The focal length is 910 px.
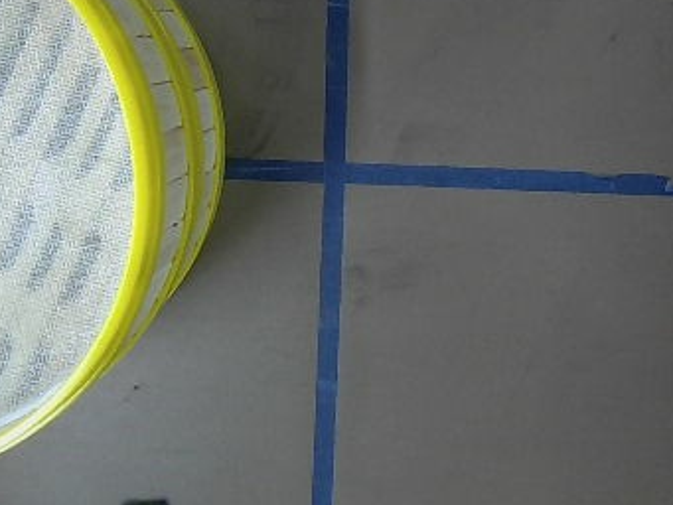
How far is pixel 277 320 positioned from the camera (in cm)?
44.3

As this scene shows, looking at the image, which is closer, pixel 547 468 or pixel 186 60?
pixel 186 60

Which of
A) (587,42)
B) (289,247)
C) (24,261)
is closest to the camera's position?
(24,261)

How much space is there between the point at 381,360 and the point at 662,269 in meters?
0.14

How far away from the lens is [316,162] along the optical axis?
42.3 cm

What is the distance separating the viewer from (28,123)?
0.34 meters

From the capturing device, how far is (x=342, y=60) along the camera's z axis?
41.1 cm

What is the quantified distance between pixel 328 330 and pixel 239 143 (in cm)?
9.9

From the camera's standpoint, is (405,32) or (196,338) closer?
(405,32)

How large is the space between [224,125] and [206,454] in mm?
163

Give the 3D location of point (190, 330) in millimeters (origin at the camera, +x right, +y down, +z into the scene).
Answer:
(-70, 37, 447)

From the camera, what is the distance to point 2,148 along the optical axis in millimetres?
344

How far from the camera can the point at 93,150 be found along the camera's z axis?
1.114ft

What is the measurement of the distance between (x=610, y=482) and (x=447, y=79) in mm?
212

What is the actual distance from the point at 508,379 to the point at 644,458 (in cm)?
7.8

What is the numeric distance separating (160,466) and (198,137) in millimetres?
184

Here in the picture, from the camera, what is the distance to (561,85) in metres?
0.41

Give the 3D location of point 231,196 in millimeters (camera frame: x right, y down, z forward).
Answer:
(-49, -27, 429)

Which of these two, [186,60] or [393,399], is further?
[393,399]

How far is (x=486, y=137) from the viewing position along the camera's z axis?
16.30 inches

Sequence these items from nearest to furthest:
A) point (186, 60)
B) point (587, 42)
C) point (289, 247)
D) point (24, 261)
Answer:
point (24, 261), point (186, 60), point (587, 42), point (289, 247)

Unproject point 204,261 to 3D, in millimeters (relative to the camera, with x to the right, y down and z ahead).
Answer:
(-62, 4, 438)

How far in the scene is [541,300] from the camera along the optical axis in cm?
43.1
